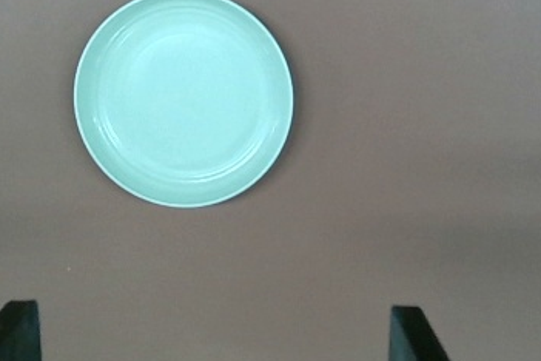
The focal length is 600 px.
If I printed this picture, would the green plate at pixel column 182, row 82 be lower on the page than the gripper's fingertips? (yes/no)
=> No
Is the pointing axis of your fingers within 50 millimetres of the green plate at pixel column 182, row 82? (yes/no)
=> No
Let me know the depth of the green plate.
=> 556 millimetres
